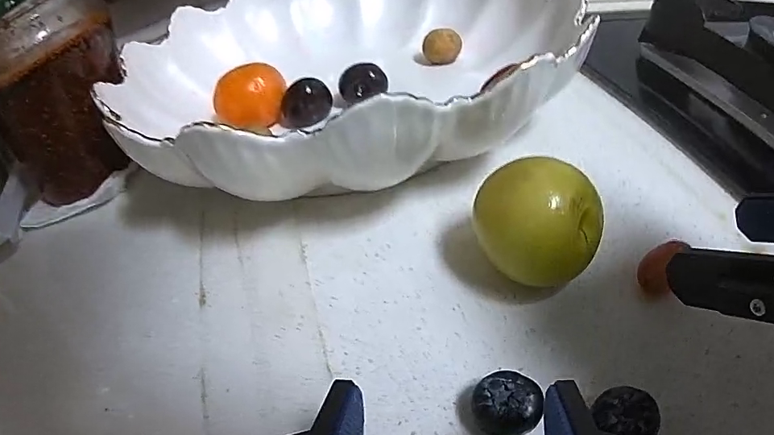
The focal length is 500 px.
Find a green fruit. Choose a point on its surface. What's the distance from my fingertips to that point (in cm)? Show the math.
Where the fingertips would meet: pixel (451, 394), depth ≈ 13.1 cm
Green fruit: pixel (536, 210), depth ≈ 16.1 cm
Forward = object depth − fingertip depth = 16.1 − 13.1 = 3.0 cm
Right of the fingertips ≈ 2.8 cm
Down from the fingertips ≈ -5.3 cm
Straight-line distance = √(forward² + right² + down²) = √(3.0² + 2.8² + (-5.3)²) = 6.7 cm
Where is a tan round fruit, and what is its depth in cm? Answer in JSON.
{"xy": [442, 43], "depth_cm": 30.1}
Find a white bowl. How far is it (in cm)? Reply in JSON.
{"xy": [330, 21], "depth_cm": 34.8}
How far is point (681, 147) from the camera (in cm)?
25.6
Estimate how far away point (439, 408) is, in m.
0.157
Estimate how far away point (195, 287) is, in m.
0.198
